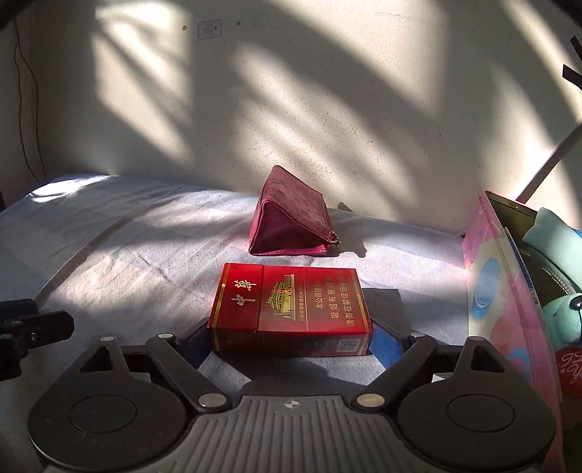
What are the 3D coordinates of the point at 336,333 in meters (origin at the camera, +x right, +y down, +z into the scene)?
(0.017, 0.032, 0.112)

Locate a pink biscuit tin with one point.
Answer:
(509,309)

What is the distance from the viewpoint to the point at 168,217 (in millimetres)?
233

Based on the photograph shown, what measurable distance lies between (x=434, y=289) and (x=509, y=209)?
0.159 m

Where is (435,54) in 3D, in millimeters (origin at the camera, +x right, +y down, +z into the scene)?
(137, -199, 182)

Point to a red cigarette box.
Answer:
[291,305]

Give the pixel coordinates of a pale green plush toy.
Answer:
[560, 309]

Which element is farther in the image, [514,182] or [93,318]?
[514,182]

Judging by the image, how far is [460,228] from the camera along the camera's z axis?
0.280 meters

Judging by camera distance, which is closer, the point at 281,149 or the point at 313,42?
the point at 313,42

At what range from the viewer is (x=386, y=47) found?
19.4cm

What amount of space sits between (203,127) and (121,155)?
0.604ft

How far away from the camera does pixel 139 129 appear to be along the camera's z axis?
1.060 ft

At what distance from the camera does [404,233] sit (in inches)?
9.54

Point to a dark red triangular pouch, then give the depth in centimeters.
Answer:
(294, 215), 20.0 centimeters

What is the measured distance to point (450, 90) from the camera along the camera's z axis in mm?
199

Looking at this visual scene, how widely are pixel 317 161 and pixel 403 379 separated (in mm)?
267

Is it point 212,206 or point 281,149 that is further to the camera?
point 281,149

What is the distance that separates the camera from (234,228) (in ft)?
0.734

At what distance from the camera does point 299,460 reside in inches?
1.55

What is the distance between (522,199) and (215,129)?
38.3cm
